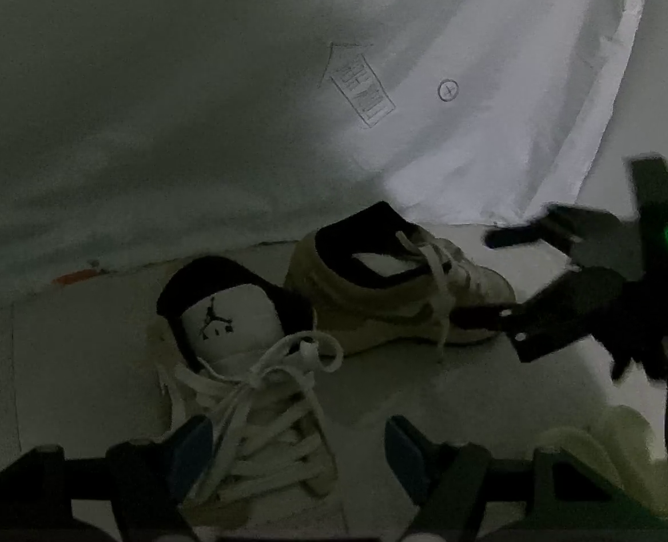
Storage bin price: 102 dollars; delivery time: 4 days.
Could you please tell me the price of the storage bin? The storage bin costs 102 dollars.
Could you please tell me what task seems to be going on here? A robot seems to be handling or arranging a pair of shoes.
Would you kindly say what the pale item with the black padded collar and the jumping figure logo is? A lace-up sneaker
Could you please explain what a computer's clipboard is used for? It temporarily holds copied or cut data so that it can be pasted elsewhere.
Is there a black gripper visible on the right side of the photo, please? Yes, a black gripper is visible on the right side.
Find the real distance, not the image one, between the surface at <135, 404> and the spot @ <236, 93>. (in inches) A rough figure will do. Reply in plain English. ~10 inches
